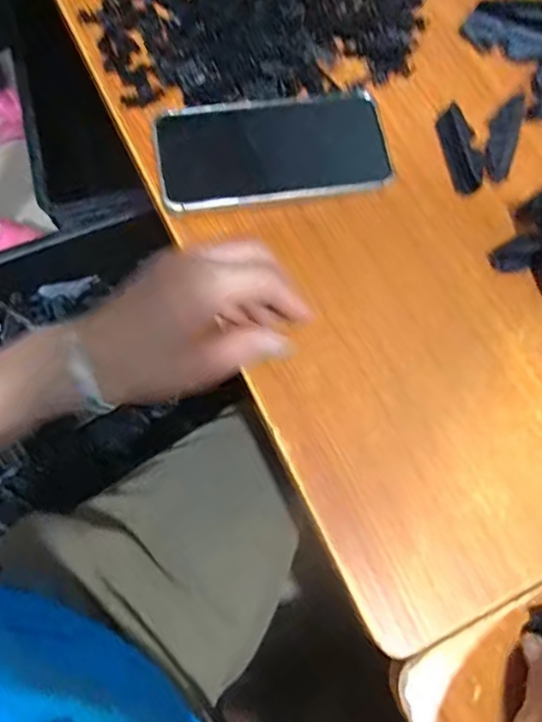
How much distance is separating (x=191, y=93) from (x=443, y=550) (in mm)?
374

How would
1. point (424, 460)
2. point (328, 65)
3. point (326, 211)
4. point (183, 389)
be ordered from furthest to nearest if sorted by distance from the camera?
point (328, 65)
point (326, 211)
point (424, 460)
point (183, 389)

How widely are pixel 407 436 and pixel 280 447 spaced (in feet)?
0.273

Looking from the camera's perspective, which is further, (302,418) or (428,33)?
(428,33)

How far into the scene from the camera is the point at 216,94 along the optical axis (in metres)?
0.437

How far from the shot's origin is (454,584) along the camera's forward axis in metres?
0.345

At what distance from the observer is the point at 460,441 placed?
0.373m

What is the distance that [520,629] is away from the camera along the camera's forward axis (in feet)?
1.092

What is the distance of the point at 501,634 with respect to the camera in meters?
0.332

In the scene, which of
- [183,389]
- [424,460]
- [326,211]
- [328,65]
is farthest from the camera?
[328,65]

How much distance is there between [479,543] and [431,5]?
434 millimetres

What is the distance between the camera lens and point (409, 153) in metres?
0.432

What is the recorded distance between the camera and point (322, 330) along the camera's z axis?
0.387 meters

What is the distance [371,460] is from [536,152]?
26.9 cm

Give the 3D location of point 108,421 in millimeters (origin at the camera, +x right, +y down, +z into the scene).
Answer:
(-204, 76, 721)

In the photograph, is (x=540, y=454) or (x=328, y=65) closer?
(x=540, y=454)

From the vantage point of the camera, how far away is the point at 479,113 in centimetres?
44.9

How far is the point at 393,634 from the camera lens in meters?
0.334

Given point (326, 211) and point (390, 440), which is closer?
point (390, 440)

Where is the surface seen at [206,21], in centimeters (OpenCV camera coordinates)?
(-5.2, -27.1, 45.9)

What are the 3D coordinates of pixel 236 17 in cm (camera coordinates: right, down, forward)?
(-2.8, -27.4, 45.9)

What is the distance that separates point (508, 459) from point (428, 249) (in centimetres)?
15.5

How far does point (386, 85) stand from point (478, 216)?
13.4 centimetres
